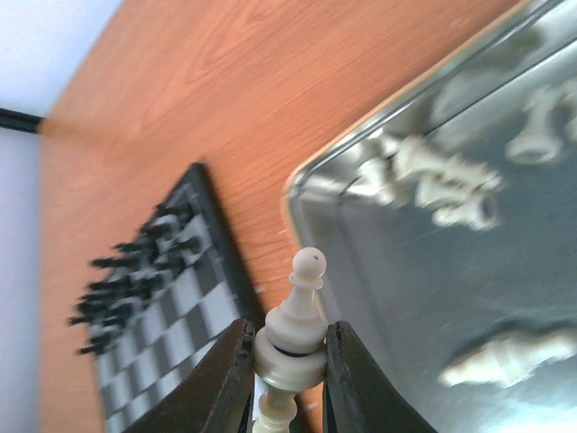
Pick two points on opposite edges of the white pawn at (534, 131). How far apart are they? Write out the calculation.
Real span ≈ 3.1 cm
Endpoints: (534, 93), (534, 163)
Span in pixels = 163 − 93 = 70 px
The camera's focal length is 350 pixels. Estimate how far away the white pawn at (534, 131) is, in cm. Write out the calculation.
Distance = focal length × real span / span in pixels = 350 × 3.1 / 70 = 15.5 cm
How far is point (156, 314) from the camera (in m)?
0.326
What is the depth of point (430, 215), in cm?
18.0
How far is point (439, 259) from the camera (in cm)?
17.6
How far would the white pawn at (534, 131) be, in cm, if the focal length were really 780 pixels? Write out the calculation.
Distance = focal length × real span / span in pixels = 780 × 3.1 / 70 = 34.5 cm
